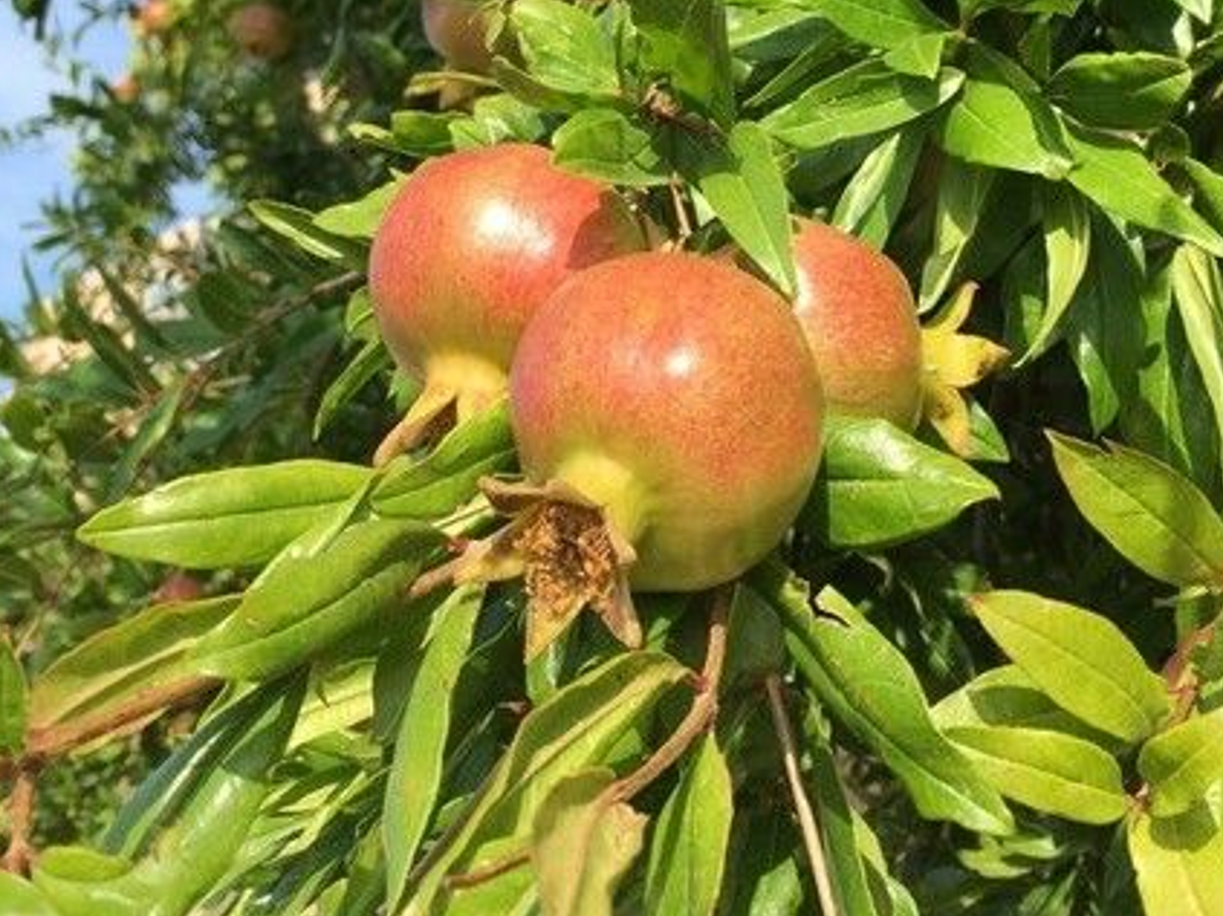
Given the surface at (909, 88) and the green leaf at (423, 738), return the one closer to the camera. Of the surface at (909, 88) and the green leaf at (423, 738), the camera is closer to the green leaf at (423, 738).
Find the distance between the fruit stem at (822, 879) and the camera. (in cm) In this image, the depth of the fruit stem at (822, 879) is roughly 60.6 cm.
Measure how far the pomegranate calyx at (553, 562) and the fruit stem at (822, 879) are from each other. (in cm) The pomegranate calyx at (553, 562) and the fruit stem at (822, 879) sit about 8.9 cm from each other.
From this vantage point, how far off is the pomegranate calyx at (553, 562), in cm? The distance between the camera and the pomegranate calyx at (553, 562) comes out to 59.5 cm.
